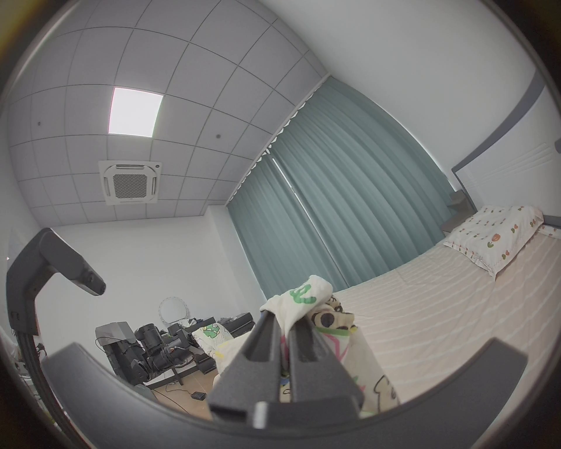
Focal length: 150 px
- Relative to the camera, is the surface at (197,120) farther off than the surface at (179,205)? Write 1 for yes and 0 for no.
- 0
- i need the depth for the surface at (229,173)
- 2.71 m.
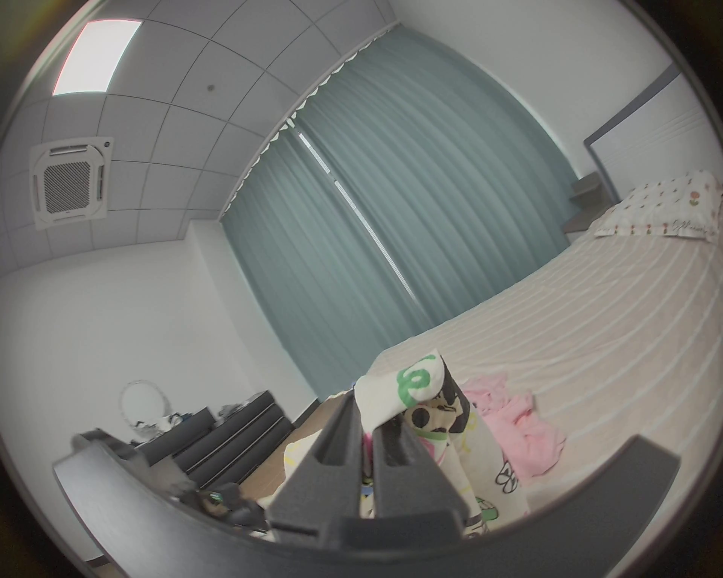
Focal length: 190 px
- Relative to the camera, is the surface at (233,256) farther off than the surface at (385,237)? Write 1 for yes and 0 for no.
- 1
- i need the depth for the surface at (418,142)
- 1.25 m.
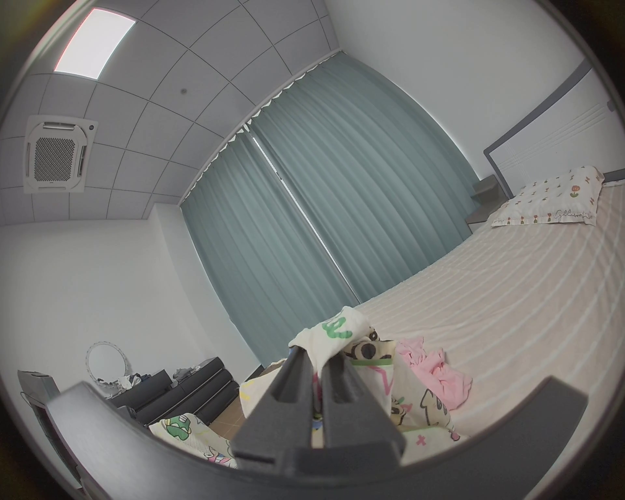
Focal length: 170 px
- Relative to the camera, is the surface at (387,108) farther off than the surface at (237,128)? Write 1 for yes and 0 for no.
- 0
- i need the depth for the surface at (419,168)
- 1.29 m.
